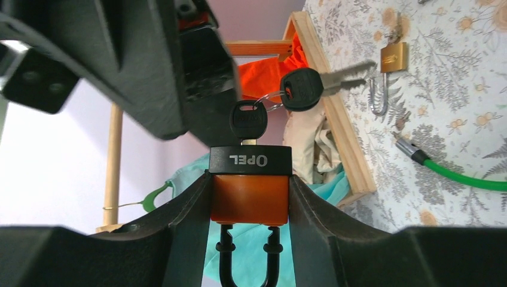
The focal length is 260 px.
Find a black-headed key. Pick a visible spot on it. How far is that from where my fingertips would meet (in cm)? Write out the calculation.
Where the fingertips would meet: pixel (250, 178), depth ~ 14.9 cm
Black-headed key: pixel (247, 122), depth ~ 14.9 cm
Ahead = object depth - fingertip depth = 14.9 - 14.9 = 0.0 cm
Right of the fingertips ~ -0.2 cm
Down from the fingertips ~ -3.2 cm
Distance = sqrt(ahead**2 + right**2 + down**2) = sqrt(0.0**2 + (-0.2)**2 + (-3.2)**2) = 3.2 cm
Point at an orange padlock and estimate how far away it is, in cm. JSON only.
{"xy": [250, 203], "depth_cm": 13.1}
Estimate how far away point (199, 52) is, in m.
0.171
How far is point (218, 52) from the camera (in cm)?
17.5
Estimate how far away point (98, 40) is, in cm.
9.5
